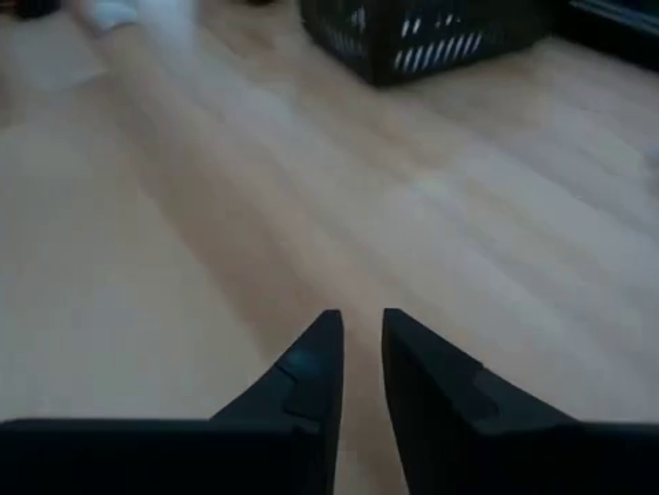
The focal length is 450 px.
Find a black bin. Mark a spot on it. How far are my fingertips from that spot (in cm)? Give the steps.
Where the fingertips would meet: pixel (360, 324), depth ≈ 10.9 cm
Black bin: pixel (400, 40), depth ≈ 22.3 cm
Ahead = object depth - fingertip depth = 22.3 - 10.9 = 11.4 cm
Right of the fingertips ≈ 3.1 cm
Down from the fingertips ≈ -12.3 cm
Straight-line distance = √(ahead² + right² + down²) = √(11.4² + 3.1² + (-12.3)²) = 17.1 cm
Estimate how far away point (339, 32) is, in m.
0.239
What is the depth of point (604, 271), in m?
0.159
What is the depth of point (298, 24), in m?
0.308
